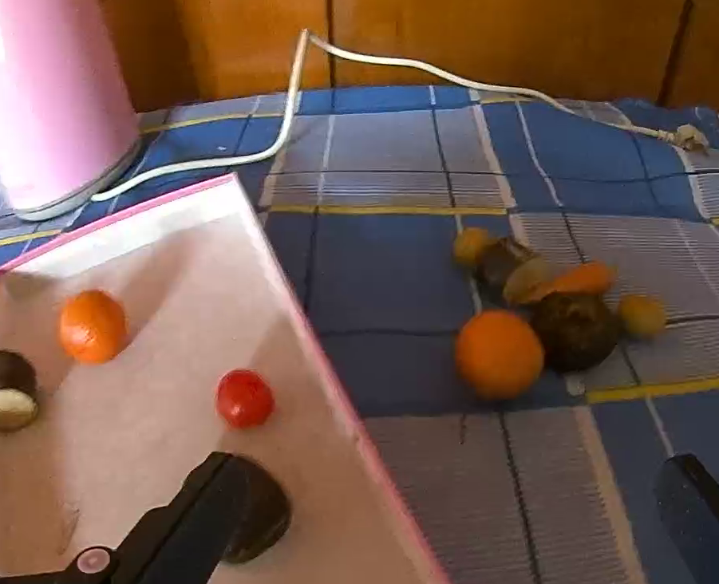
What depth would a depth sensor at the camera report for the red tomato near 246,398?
19.6 cm.

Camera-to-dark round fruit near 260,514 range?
15.9 cm.

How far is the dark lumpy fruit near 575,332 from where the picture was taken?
21.8 cm.

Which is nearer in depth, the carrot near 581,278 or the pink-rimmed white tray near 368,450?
The pink-rimmed white tray.

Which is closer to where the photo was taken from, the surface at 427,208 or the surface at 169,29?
The surface at 427,208.

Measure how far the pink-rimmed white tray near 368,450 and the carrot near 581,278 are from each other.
16.1 cm.

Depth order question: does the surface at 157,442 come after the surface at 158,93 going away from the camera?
No.

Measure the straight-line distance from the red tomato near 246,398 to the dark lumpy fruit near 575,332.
15.4 cm.

